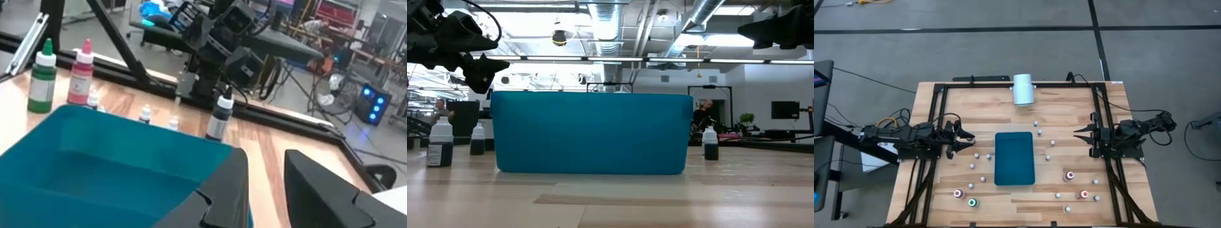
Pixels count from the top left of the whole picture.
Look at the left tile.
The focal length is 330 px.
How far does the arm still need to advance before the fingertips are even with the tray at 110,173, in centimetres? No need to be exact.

29

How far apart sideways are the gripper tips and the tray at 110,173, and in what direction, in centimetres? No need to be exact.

left: 18

